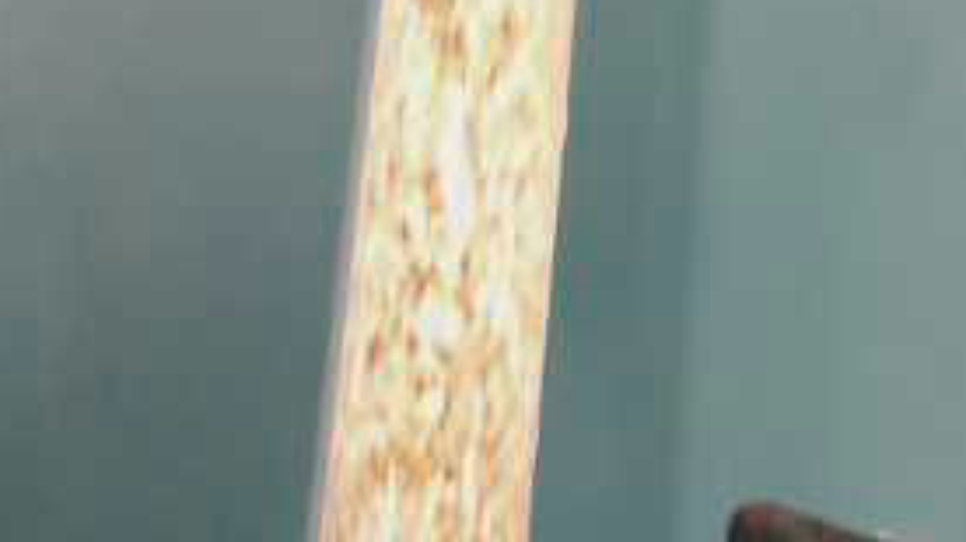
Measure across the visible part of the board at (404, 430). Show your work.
Physical span ≈ 1.7 cm
Edges: (323, 423), (536, 443)
Span in pixels = √((536 - 323)² + (443 - 423)²) = 214 px
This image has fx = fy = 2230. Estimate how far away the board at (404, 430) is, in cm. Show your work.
Depth = focal length · physical span / span in pixels = 2230 · 1.7 / 214 = 17.7 cm
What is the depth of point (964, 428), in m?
0.221
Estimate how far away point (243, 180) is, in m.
0.225
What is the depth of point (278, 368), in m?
0.220
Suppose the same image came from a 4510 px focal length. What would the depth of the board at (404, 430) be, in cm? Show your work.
Depth = focal length · physical span / span in pixels = 4510 · 1.7 / 214 = 35.8 cm
